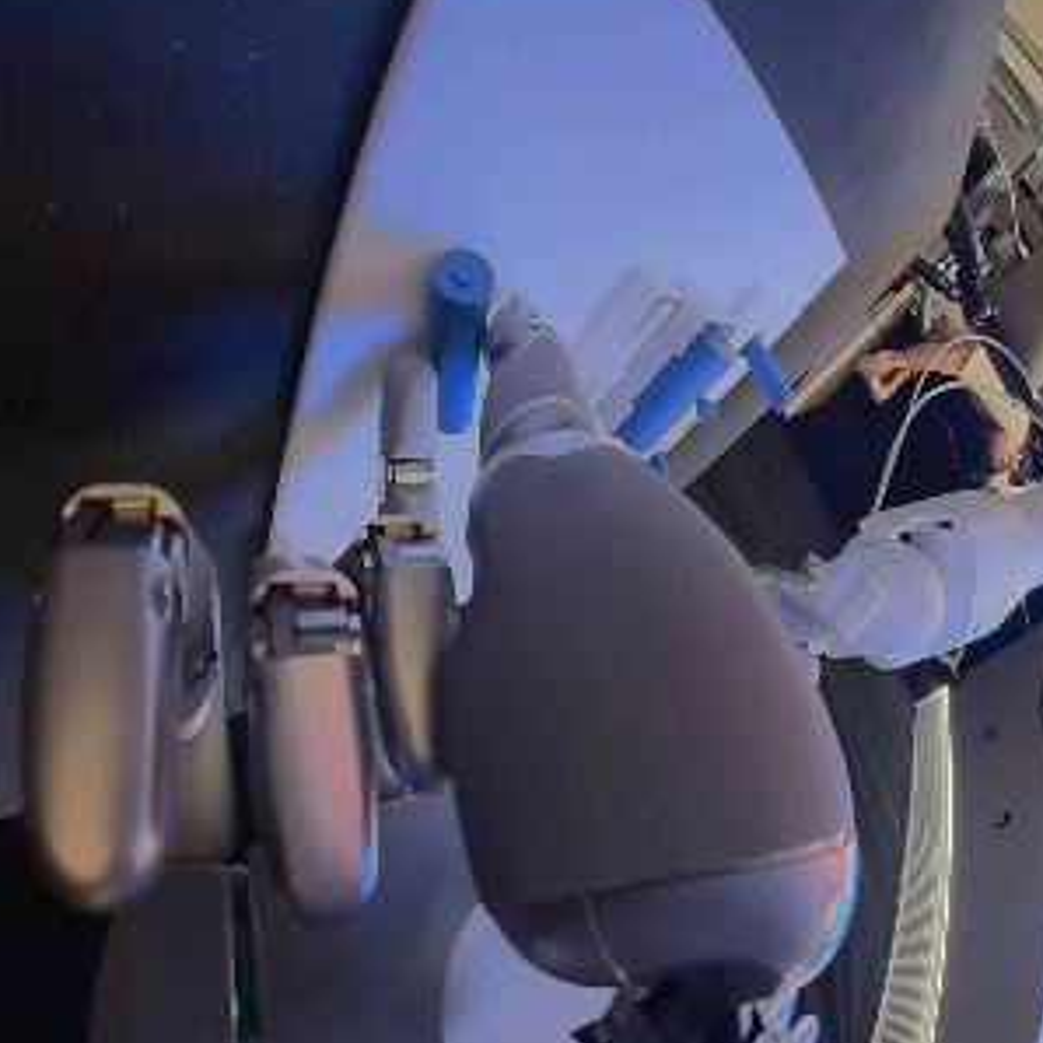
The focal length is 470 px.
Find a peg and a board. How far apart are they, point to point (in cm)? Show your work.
Peg: at (456, 341), depth ~ 11.4 cm
Board: at (610, 131), depth ~ 9.9 cm
Difference in the image plane ~ 5.6 cm
Depth difference = 11.4 - 9.9 = 1.5 cm
Total distance = sqrt(difference in the image plane**2 + depth difference**2) = sqrt(5.6**2 + 1.5**2) = 5.8 cm
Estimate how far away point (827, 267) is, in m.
0.272
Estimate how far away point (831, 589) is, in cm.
32.4
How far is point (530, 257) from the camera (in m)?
0.121
